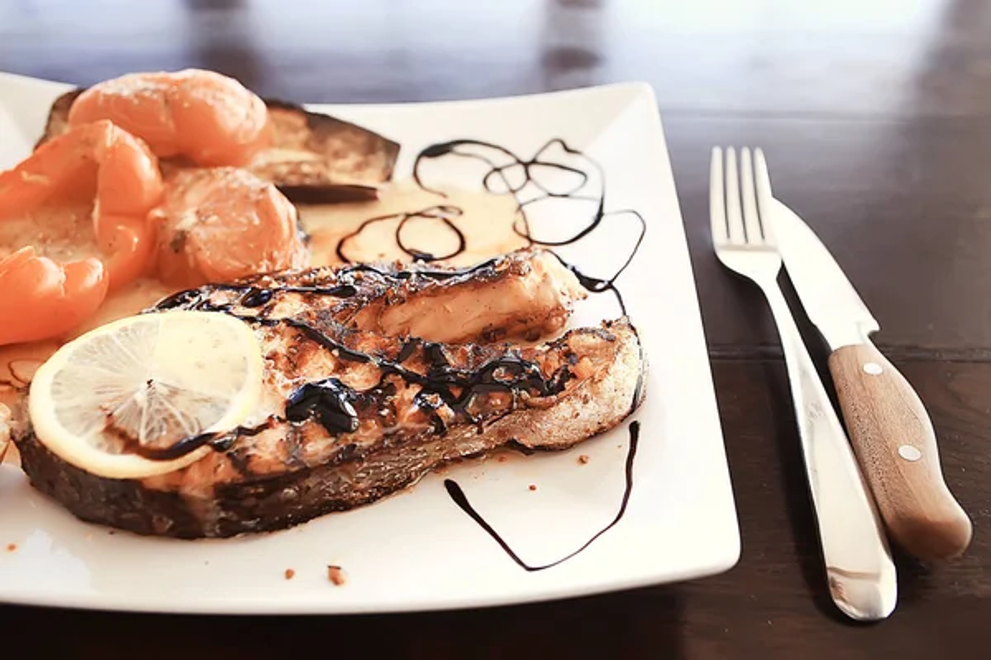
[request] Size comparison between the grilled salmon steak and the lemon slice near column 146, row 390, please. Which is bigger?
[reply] I'd go with the grilled salmon steak.
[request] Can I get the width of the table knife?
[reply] Probably around 2.3 centimeters.
